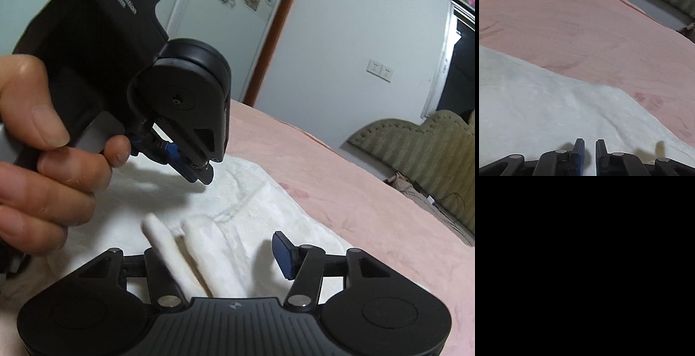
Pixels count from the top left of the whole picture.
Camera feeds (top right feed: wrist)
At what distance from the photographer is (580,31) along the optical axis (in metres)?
0.348

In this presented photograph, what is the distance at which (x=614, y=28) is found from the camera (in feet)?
1.371

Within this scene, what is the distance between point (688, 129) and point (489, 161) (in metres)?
0.264

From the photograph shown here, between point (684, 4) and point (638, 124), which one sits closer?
point (638, 124)

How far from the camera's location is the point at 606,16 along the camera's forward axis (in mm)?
451

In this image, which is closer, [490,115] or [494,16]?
[490,115]

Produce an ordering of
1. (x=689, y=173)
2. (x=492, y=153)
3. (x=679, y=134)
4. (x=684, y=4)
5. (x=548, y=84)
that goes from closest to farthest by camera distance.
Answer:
(x=689, y=173) < (x=492, y=153) < (x=548, y=84) < (x=679, y=134) < (x=684, y=4)

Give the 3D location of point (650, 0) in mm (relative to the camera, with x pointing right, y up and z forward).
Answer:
(441, 619, 1335)

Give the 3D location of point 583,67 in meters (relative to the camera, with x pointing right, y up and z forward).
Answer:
(-0.005, 0.027, 0.279)

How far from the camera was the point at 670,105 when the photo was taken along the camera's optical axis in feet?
0.991

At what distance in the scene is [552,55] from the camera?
27.0 centimetres

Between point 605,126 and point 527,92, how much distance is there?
0.080 meters

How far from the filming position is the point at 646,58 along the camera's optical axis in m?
0.378

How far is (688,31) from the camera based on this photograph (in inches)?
48.01

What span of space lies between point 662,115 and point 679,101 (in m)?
0.064

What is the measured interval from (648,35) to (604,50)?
18.6 cm

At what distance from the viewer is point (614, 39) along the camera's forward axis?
0.379 m
